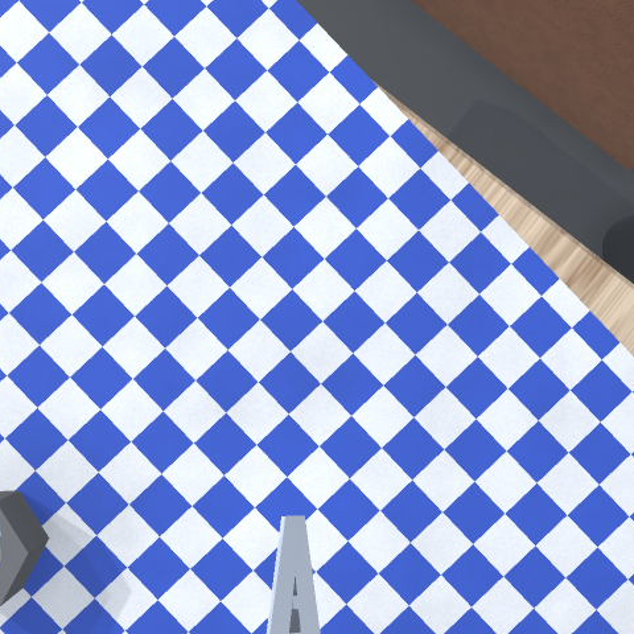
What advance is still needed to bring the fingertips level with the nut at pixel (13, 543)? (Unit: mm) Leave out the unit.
50
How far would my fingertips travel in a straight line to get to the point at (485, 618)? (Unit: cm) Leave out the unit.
13.3
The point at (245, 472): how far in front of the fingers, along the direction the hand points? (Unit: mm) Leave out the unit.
73
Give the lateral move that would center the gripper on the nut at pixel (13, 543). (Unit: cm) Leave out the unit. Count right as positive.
-5.6
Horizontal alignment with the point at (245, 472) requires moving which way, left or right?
right
